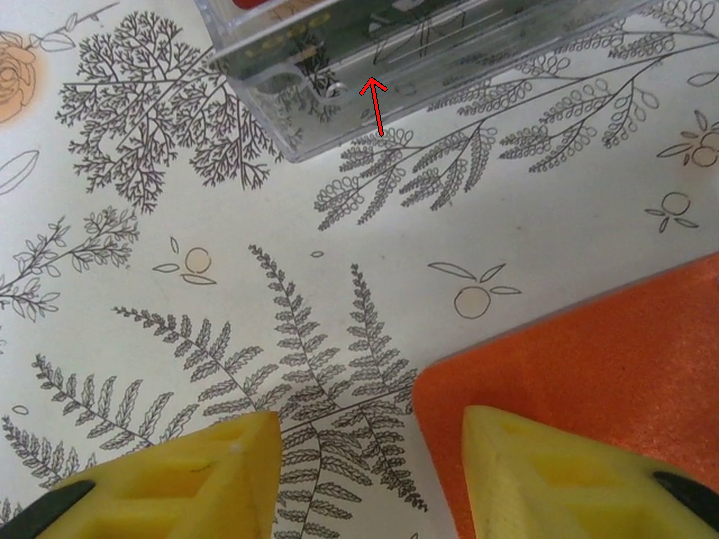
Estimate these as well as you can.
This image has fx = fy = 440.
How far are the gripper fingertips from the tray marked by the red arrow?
0.088 metres
